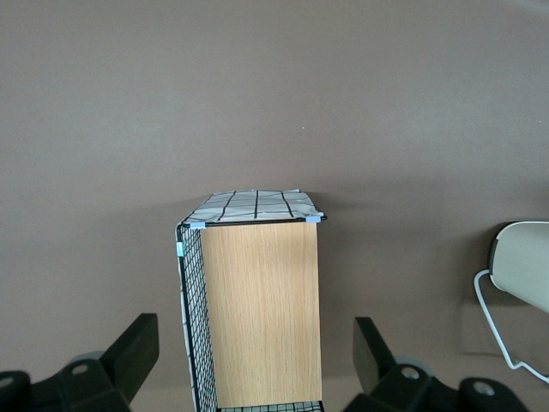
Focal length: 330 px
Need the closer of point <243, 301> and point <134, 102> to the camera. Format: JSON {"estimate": "point <243, 301>"}
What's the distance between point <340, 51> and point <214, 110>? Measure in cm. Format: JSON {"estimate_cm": 22}
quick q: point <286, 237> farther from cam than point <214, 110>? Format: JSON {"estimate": false}
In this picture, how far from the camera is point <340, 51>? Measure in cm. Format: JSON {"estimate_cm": 53}
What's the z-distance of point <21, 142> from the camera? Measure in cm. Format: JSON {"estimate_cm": 54}
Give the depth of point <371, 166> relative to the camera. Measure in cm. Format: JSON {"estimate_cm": 56}
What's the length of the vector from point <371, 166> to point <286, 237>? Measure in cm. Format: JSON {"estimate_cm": 26}
